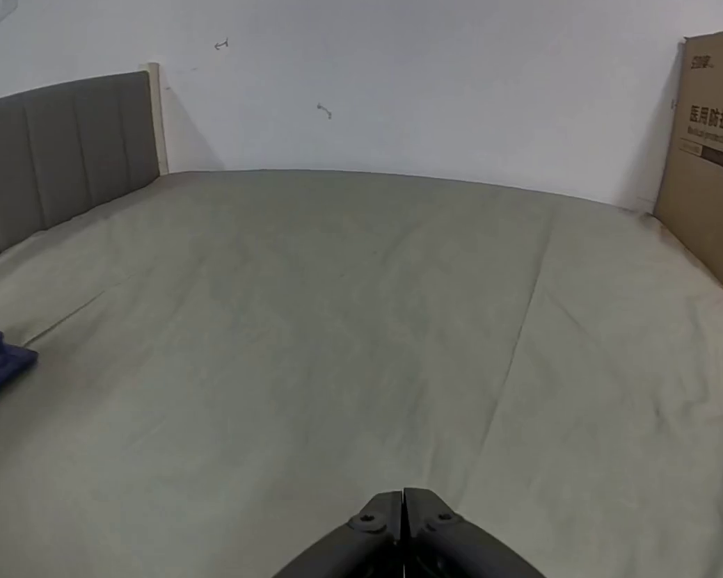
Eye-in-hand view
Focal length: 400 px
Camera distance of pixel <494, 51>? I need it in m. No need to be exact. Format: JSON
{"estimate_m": 0.84}
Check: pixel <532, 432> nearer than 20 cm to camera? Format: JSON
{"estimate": false}
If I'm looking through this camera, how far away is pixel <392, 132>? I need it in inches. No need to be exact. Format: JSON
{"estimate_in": 40}
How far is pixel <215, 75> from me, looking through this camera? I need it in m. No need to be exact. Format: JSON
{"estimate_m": 1.06}
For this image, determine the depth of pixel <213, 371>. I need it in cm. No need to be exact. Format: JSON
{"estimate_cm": 33}
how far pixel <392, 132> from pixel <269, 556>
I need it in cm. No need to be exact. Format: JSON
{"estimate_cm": 101}
